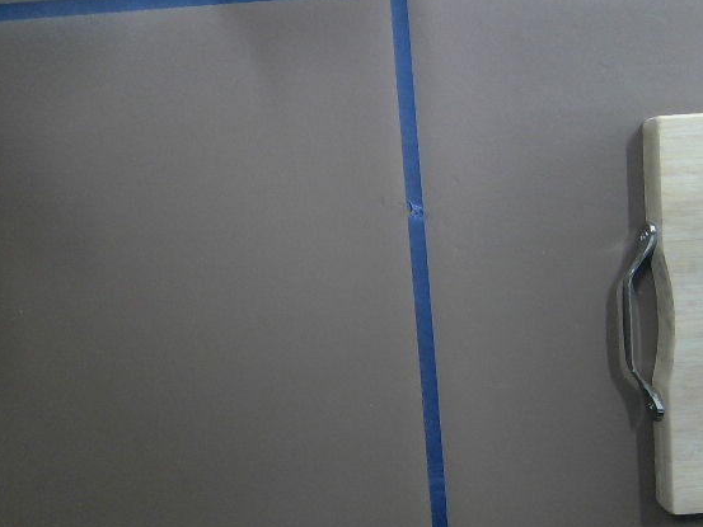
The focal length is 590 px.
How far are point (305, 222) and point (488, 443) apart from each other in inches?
6.89

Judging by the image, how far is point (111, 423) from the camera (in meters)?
0.357

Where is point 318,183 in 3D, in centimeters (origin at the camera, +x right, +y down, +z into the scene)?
(-2.0, -4.8, 35.0)

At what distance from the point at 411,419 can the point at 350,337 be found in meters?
0.063

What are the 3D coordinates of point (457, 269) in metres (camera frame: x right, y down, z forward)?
(0.064, 0.004, 0.355)

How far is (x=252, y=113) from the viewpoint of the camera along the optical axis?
0.346 meters

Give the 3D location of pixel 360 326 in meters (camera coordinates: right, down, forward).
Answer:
(0.005, 0.038, 0.356)

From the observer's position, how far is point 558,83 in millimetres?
349

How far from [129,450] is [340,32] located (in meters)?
0.278

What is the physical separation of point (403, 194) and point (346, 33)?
0.100 m

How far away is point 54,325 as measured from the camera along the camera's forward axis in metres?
0.352

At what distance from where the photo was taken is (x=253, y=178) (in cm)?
34.9

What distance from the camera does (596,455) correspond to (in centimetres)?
36.5

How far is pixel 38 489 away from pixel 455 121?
333mm

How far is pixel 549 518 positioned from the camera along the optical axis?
0.367 meters

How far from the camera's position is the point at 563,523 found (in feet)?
1.204

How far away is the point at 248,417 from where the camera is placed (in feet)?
1.176

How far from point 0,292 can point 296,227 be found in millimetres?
178
